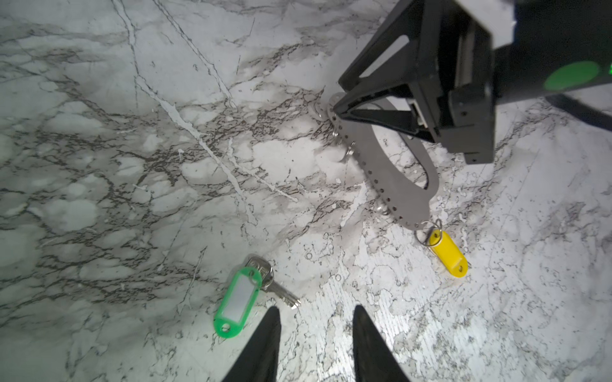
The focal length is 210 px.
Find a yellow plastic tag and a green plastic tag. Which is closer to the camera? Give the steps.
Yellow plastic tag: pixel (448, 254), depth ~ 20.8 cm
Green plastic tag: pixel (236, 299), depth ~ 16.2 cm
Comparison: 16.2 < 20.8
Closer: green plastic tag
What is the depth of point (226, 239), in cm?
17.2
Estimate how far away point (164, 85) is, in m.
0.188
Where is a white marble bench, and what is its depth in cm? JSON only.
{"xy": [132, 99], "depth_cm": 17.9}
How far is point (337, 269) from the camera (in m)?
0.187
